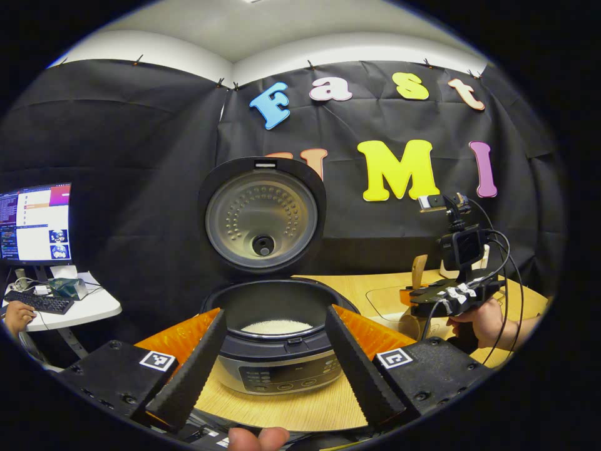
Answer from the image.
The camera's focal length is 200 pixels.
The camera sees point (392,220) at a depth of 726 mm.
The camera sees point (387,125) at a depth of 693 mm.
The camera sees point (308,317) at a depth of 343 mm.
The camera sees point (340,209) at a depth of 790 mm.
